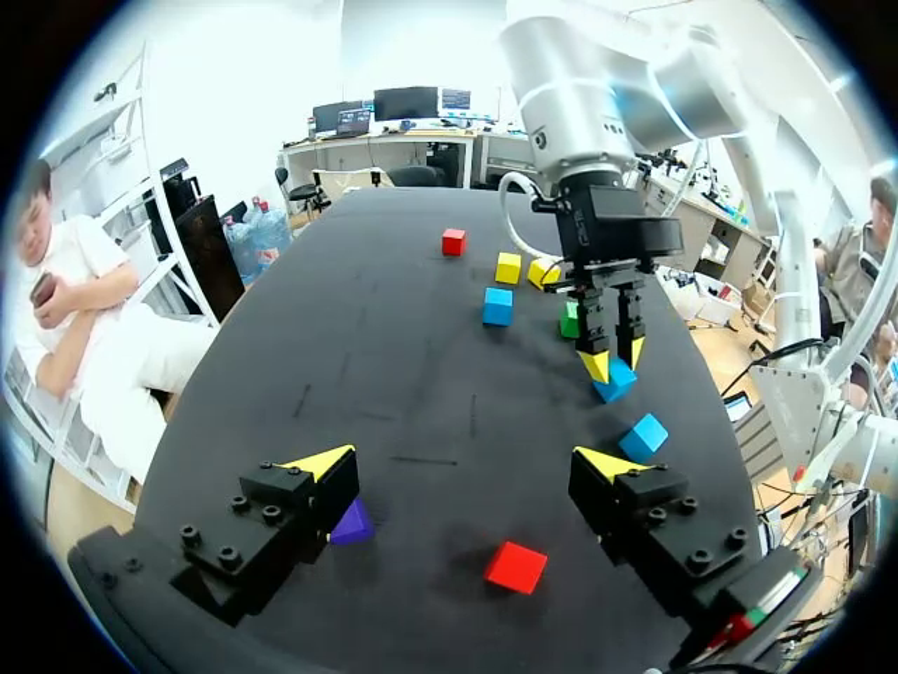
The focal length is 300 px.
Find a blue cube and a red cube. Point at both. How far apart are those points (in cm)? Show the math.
Blue cube: pixel (497, 301), depth ≈ 32.4 cm
Red cube: pixel (515, 567), depth ≈ 14.5 cm
Gap across the image ≈ 18.9 cm
Depth gap = 32.4 - 14.5 = 17.9 cm
Distance = √(gap across the image² + depth gap²) = √(18.9² + 17.9²) = 26.0 cm
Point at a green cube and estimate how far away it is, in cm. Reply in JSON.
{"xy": [568, 326], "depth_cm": 32.1}
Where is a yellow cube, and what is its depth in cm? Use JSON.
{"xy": [510, 263], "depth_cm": 38.1}
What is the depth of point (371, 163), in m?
2.58
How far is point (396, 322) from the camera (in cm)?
33.5
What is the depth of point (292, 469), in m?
0.07
